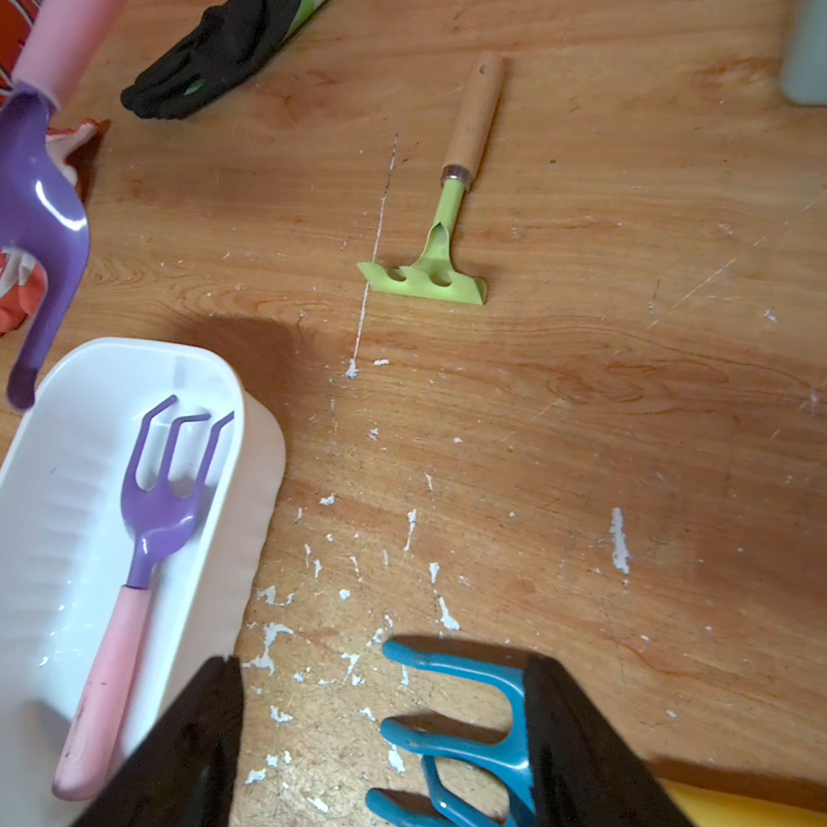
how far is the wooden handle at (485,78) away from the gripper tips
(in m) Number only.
0.349
